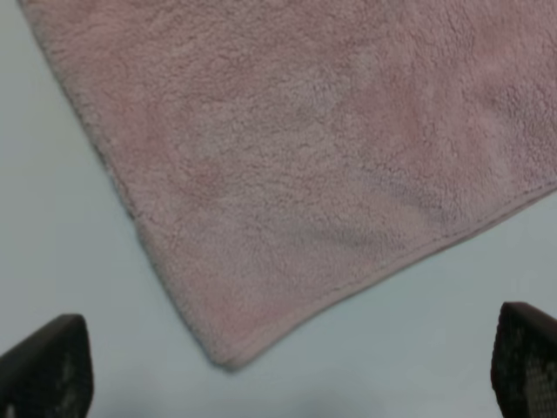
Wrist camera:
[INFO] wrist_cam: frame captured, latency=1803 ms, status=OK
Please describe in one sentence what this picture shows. A pink, fluffy towel lies on a plain pale surface, with the dark tips of a gripper visible at the lower left and lower right.
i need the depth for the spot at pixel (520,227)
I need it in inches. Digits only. 11.0
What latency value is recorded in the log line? 1803 ms
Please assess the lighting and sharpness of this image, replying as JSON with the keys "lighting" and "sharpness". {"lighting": "dim and even", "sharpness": "slightly soft"}
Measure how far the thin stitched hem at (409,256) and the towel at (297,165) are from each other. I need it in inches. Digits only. 2.8
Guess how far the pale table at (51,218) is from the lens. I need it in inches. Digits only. 9.0
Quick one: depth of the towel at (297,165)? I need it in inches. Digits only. 9.4
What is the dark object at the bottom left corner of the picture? It is the tip of one of the gripper's fingers.
